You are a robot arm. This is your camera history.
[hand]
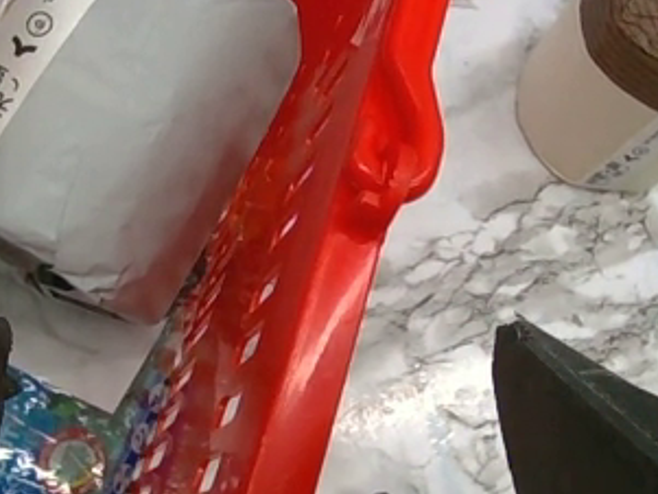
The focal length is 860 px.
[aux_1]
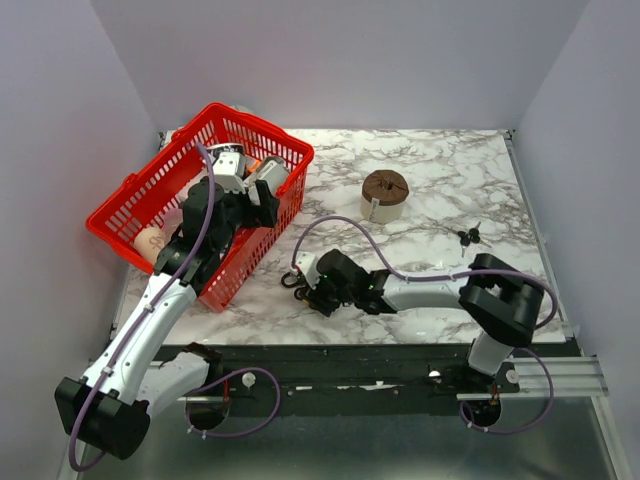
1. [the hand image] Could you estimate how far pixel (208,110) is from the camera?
26.2 centimeters
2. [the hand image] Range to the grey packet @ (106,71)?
24.5 centimeters
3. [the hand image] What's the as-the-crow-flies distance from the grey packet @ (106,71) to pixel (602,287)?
32.1 centimeters
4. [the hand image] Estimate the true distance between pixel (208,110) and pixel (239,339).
7.7 centimeters
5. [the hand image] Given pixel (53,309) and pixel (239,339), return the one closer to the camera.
Pixel (239,339)
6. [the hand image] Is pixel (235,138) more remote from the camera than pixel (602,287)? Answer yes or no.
No
